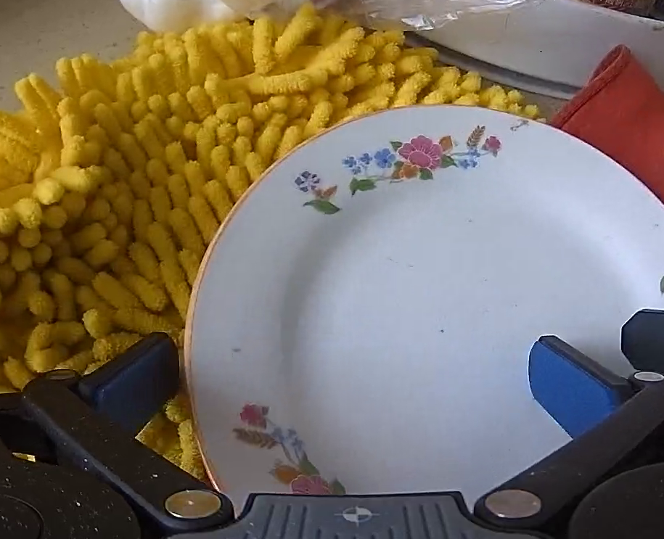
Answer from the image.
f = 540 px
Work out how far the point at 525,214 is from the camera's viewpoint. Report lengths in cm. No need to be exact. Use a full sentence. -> The point at 525,214 appears at a camera distance of 18 centimeters.
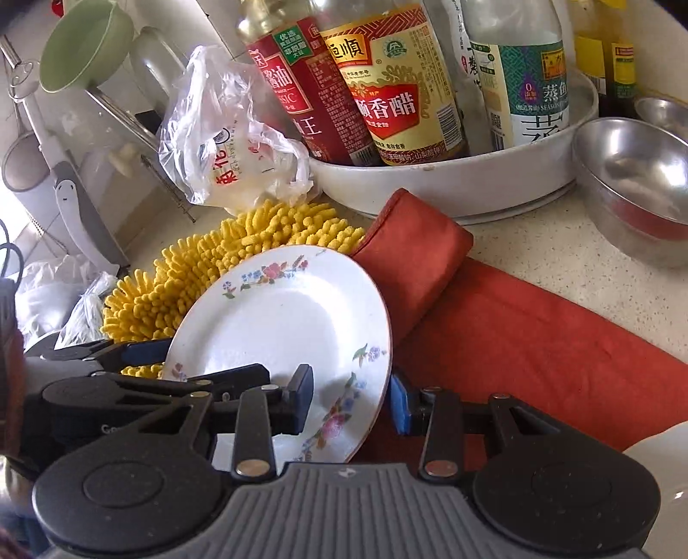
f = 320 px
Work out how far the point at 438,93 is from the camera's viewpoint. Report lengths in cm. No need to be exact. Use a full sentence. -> The point at 438,93 appears at a camera distance of 16 centimeters.
